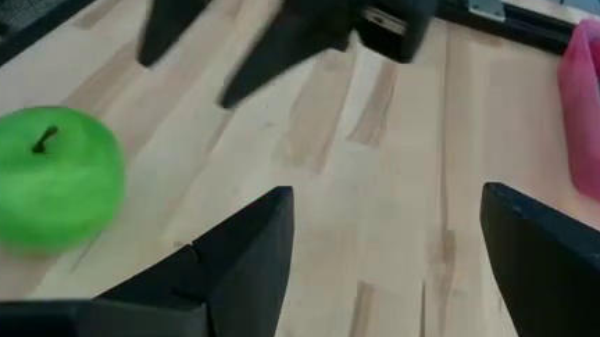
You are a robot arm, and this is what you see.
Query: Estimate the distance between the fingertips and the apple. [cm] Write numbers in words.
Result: Twenty-one centimetres
